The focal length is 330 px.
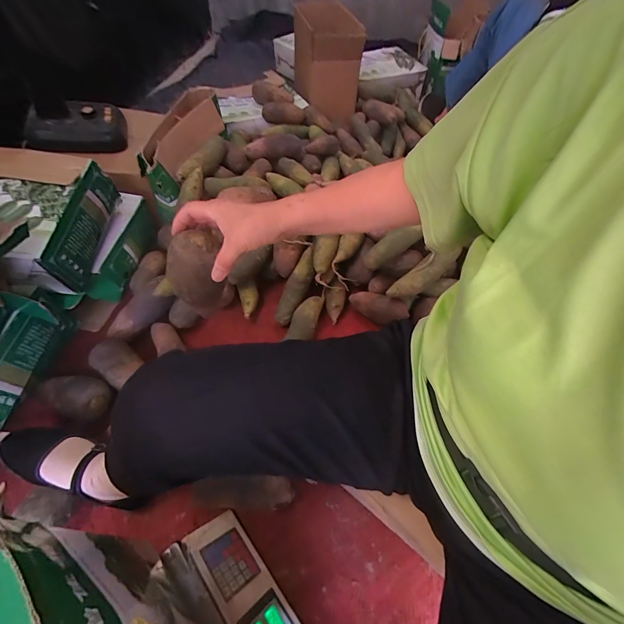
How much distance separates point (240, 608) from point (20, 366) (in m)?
0.560

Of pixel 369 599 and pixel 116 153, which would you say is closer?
pixel 369 599

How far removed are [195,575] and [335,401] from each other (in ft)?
1.149

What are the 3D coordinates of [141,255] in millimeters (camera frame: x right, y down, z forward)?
(-452, -150, 875)

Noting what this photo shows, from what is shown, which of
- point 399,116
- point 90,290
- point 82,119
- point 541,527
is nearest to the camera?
point 541,527

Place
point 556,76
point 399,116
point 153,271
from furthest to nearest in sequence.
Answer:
point 399,116 → point 153,271 → point 556,76

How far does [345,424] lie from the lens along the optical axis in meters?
0.340

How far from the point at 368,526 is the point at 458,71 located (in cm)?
149.8

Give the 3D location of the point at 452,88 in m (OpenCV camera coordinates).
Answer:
(0.528, -0.839, 1.235)

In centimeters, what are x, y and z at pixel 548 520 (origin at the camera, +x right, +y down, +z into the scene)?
(14.5, 12.8, 20.2)

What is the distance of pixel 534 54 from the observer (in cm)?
20.7

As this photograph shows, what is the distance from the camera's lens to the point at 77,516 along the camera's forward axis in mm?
559

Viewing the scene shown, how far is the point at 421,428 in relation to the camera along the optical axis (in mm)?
322

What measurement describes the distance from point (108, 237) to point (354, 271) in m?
0.597

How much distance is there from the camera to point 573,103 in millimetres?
183

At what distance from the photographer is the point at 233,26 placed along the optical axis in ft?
5.802

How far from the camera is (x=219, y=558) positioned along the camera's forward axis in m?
0.503

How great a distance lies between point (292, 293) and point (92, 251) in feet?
1.494

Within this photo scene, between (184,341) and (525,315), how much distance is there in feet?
2.339

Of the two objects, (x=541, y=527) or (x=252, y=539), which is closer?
(x=541, y=527)

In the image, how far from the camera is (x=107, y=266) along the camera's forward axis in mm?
783

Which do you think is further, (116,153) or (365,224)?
(116,153)

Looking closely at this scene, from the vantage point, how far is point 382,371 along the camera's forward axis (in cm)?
36.4
